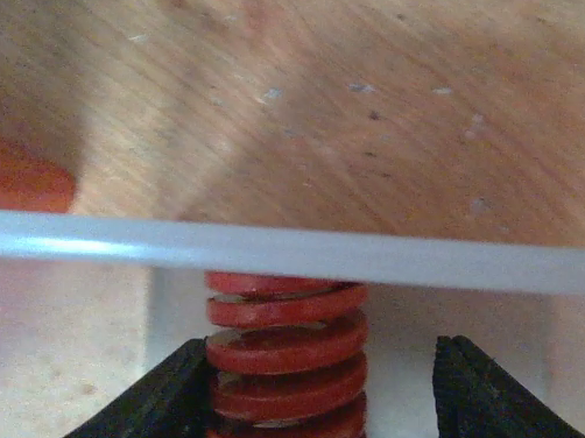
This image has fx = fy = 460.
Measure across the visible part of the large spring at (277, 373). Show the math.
Physical size ≈ 2.7 cm
Edges: (216, 373), (366, 373)
Apparent size = 366 − 216 = 150 px
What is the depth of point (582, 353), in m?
0.099
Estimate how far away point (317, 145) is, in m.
0.103
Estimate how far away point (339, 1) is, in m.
0.103
